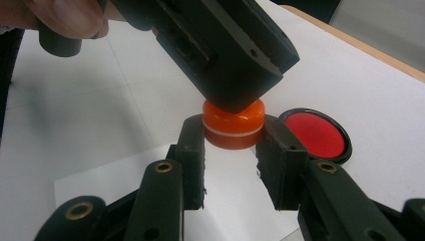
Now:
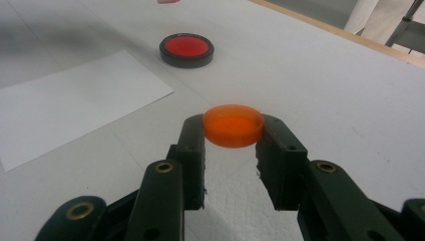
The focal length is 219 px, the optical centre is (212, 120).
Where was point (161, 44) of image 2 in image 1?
hidden
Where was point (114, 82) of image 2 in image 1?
[220, 185]
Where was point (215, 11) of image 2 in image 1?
[328, 66]
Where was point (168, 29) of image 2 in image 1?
[277, 91]
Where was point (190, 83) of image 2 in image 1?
hidden
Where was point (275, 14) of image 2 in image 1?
[408, 81]
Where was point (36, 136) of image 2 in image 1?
out of view
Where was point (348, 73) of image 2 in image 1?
out of view
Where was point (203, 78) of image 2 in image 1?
hidden
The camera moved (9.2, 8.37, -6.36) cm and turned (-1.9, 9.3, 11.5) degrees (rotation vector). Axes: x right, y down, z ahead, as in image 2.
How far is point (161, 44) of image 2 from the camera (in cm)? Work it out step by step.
In image 1: hidden, so can't triangulate
Depth ≈ 27.2 cm
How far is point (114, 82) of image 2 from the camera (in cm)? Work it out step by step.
In image 1: (220, 185)
Lens distortion: small
Corrected for the turn = (220, 185) rotated by (1.9, -9.3, -11.5) degrees = (197, 178)
Disparity in y = 178 - 82 = 96 px
Pixels from centre = 178 - 120 = 58 px
Depth = (focal length · move down - pixels from centre · move ahead) / disparity = (219 · 8.37 - 58 · (-6.36)) / 96 = (1833.03 - (-368.88)) / 96 = 2201.91 / 96 = 22.9 cm
